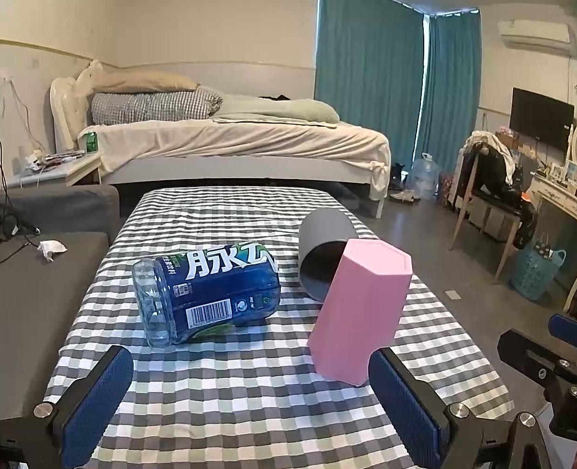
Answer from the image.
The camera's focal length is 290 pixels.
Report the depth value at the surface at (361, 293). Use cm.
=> 17.2
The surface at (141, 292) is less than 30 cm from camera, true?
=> Yes
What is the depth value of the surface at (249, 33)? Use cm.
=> 255.9
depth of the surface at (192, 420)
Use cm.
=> 15.0
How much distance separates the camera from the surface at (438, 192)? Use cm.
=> 280.5
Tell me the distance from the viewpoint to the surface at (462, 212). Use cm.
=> 160.9
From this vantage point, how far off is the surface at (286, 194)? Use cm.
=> 60.0
